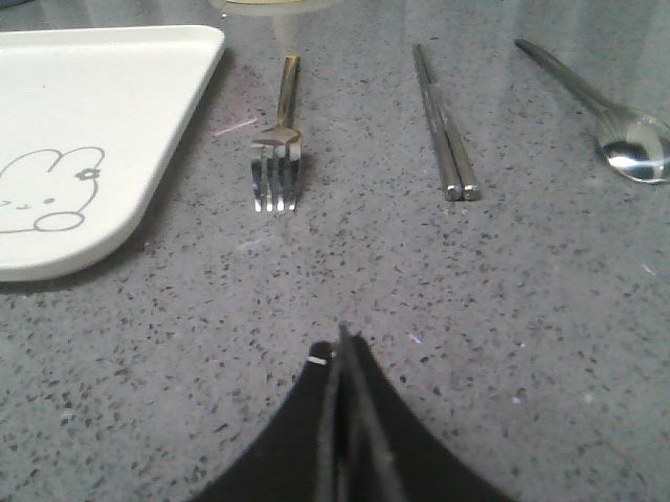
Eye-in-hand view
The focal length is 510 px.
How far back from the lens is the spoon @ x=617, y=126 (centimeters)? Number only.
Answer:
24.9
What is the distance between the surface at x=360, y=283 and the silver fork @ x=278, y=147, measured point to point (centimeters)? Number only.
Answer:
7.7
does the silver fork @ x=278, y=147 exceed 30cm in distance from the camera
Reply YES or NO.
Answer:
NO
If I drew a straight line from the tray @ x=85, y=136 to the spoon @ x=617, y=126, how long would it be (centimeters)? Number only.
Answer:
27.1
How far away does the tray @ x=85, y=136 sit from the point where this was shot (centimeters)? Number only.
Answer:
28.0
